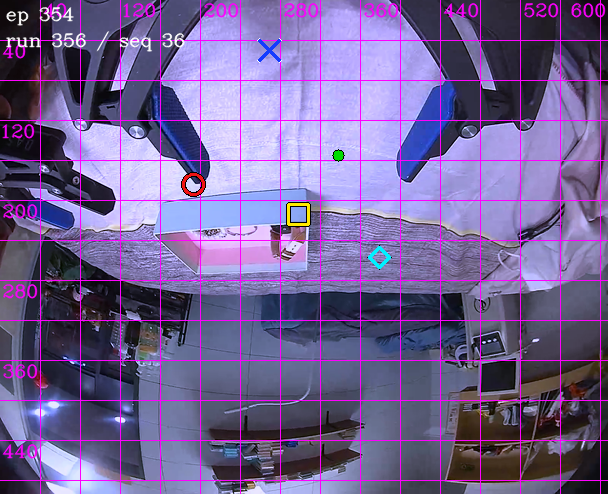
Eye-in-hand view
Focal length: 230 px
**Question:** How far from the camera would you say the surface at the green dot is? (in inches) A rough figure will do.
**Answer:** The surface at the green dot sits about 9 inches away.

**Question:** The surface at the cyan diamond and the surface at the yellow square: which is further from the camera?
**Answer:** The surface at the cyan diamond is the farther one.

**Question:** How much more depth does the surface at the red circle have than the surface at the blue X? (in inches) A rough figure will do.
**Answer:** I'd say 5 inches.

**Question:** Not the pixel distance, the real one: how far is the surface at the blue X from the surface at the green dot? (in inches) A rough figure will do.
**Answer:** I'd say 5 inches.

